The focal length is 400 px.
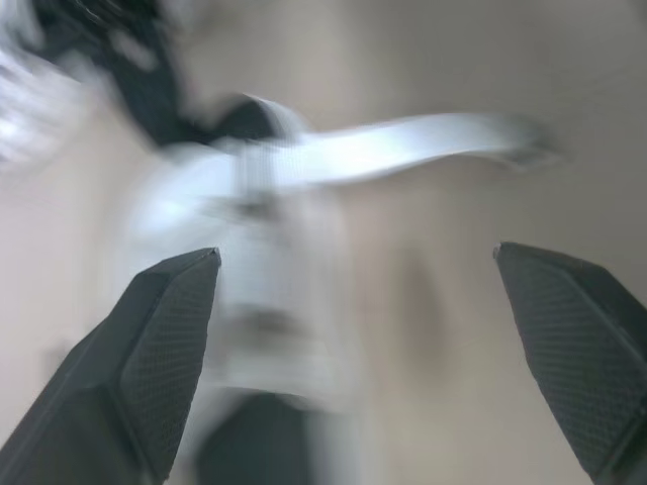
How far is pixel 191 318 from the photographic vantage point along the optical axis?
80mm

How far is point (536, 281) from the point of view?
0.272ft

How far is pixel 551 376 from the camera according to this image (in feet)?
0.26

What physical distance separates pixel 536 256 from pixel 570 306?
0.050 feet

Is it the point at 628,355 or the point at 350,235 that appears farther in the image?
the point at 350,235

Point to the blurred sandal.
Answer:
(254, 303)

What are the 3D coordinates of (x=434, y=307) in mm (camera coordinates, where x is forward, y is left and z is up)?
(157, -43, -26)

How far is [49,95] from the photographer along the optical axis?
0.935ft

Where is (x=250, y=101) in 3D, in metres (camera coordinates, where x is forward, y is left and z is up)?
(0.192, 0.036, 0.068)

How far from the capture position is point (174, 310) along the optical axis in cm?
7.2

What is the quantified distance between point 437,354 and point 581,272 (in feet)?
0.29

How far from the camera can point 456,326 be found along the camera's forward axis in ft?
0.49

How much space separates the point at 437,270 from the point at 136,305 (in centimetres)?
11.9

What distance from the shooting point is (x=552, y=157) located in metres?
0.15

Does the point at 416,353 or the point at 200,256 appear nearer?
the point at 200,256

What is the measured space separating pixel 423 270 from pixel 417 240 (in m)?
0.01

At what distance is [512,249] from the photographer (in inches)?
3.74

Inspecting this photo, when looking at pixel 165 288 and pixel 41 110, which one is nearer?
pixel 165 288
